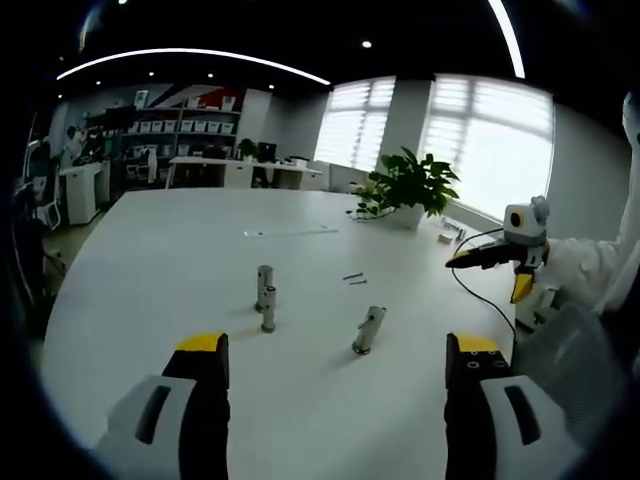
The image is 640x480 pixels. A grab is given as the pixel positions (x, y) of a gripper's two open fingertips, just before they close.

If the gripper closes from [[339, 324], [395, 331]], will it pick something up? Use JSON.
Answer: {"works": true}

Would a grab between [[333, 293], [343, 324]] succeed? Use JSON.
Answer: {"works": false, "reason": "misses"}

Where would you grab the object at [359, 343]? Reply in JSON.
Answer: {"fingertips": [[364, 313], [372, 347]]}

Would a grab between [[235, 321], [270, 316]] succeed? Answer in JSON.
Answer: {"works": false, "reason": "finger_hits_object"}

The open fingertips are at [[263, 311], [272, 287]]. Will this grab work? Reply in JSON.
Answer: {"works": false, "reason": "blocked"}

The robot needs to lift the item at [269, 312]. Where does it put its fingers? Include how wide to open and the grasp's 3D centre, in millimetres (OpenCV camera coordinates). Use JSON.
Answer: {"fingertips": [[253, 300], [284, 317]], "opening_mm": 44, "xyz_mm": [-75, 75, 228]}

